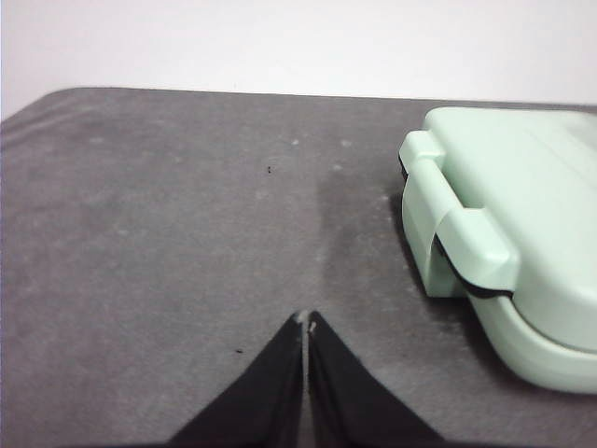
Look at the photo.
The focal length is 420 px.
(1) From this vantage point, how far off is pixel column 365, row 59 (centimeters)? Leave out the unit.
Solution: 65.3
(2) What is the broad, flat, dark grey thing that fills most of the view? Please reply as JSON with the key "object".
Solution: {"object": "tabletop"}
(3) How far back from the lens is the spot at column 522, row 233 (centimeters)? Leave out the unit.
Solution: 21.9
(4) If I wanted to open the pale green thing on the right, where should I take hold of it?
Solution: By the handle on its front
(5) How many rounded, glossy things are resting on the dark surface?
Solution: Just one
